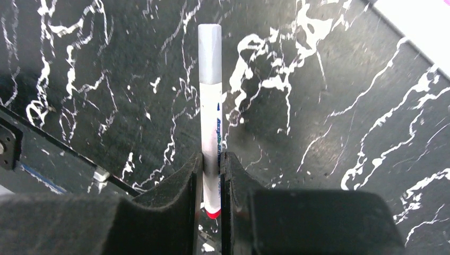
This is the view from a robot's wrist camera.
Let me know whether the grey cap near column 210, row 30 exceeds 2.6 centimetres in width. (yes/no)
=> No
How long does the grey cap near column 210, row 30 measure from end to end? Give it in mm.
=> Approx. 29 millimetres
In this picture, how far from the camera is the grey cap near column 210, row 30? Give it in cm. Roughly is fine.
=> Approx. 11 centimetres
